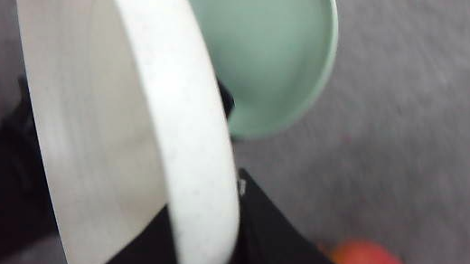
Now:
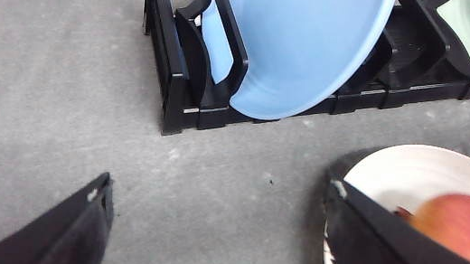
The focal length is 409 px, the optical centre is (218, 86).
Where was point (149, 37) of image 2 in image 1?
out of view
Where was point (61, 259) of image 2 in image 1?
on the gripper
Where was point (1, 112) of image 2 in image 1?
out of view
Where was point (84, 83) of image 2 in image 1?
out of view
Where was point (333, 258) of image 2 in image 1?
on the gripper
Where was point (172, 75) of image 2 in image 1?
out of view
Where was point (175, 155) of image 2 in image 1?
out of view
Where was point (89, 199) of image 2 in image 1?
on the gripper
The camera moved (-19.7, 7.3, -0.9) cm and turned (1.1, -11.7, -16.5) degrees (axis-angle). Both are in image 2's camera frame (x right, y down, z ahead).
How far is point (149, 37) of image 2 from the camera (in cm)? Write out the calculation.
Same point in image 1: out of view, so can't triangulate
Estimated depth: about 38.8 cm
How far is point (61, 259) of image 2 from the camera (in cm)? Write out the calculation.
Same point in image 1: it moves with the camera, so can't triangulate
Estimated depth: about 8.9 cm
